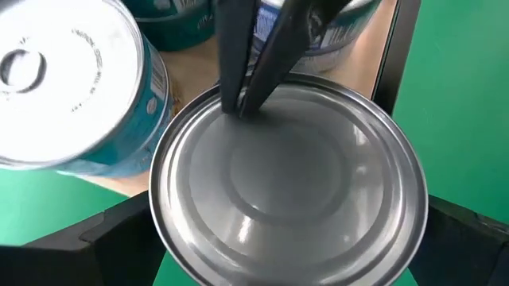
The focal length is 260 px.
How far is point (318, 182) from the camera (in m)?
0.078
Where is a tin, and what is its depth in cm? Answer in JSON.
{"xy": [328, 52], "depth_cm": 14.1}
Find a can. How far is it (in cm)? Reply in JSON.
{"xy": [289, 194], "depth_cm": 7.7}
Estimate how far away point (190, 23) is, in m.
0.150
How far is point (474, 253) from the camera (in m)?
0.064
